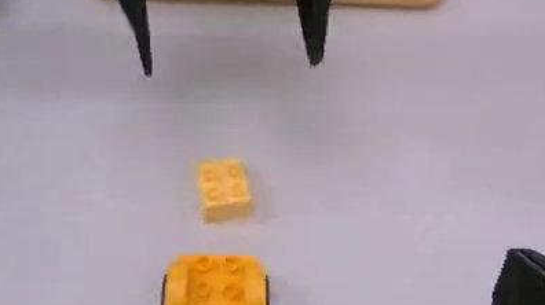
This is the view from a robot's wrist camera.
The horizontal offset in the image from the tool tip to the block at (225, 188) is 0.011 metres to the left.
In the gripper's forward direction, the gap from the tips to the block at (225, 188) measures 0.220 metres.
